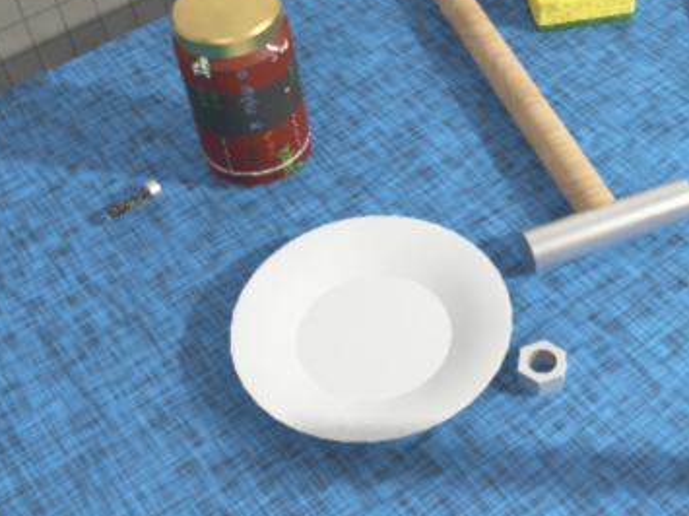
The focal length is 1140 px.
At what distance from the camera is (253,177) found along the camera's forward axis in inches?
29.74

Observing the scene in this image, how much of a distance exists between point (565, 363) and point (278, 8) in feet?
0.891

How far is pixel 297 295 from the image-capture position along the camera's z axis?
2.274 ft

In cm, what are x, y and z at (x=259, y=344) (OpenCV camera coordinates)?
(-4.9, 5.0, 66.6)

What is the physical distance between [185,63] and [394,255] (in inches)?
6.77

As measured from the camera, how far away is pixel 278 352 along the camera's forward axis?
667 millimetres

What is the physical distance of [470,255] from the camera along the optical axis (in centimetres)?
68.6

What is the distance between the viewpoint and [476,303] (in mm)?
668

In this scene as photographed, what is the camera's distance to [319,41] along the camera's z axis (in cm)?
86.2

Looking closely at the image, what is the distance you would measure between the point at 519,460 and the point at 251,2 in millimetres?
314

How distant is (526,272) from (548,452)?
0.126 m

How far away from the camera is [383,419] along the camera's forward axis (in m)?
0.623

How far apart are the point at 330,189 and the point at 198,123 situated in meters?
0.095

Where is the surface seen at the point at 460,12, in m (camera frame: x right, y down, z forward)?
(0.085, -0.180, 0.829)

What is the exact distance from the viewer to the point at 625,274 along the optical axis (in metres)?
0.684

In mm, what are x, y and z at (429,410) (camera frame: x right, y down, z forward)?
(46, 83, 621)

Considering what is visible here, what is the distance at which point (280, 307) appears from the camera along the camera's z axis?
0.686m
